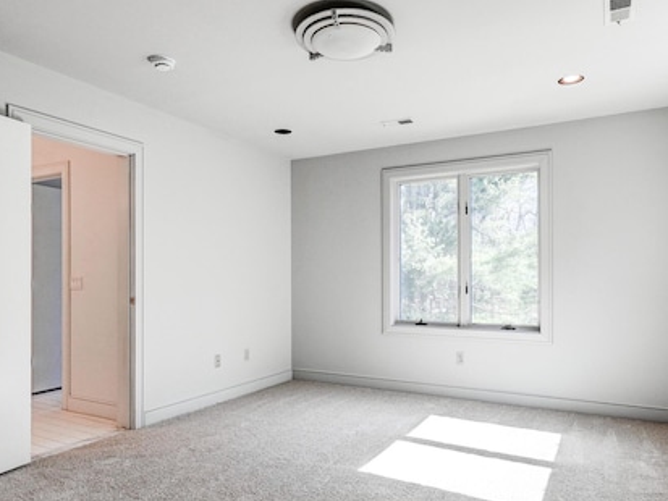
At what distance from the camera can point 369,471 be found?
292 cm

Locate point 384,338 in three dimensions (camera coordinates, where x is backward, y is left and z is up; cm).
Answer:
(-514, -52, -91)

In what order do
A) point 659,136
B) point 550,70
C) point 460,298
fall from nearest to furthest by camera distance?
point 550,70 < point 659,136 < point 460,298

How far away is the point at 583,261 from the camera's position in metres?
4.27

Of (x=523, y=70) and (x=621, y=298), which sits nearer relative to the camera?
(x=523, y=70)

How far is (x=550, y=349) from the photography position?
4341mm

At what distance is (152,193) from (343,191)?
6.79 ft

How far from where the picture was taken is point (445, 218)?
5.03 meters

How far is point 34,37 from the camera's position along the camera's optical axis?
2975 millimetres

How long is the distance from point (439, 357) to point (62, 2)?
394 cm

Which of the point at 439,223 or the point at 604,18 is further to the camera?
the point at 439,223

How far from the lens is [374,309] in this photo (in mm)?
5203

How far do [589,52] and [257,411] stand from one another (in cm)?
356

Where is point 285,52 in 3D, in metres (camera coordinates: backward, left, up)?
(-3.14, 0.28, 1.16)

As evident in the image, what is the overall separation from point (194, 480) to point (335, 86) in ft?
8.89

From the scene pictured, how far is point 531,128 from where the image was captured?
15.0ft

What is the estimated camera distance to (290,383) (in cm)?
541

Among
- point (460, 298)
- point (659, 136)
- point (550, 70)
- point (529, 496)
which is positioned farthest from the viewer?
point (460, 298)

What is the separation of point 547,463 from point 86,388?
3.74 metres

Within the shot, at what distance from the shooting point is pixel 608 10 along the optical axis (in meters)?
2.63

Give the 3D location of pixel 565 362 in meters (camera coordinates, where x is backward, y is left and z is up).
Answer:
(-4.27, -2.00, -0.98)

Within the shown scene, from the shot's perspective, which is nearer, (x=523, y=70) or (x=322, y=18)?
(x=322, y=18)

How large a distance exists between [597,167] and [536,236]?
74 cm
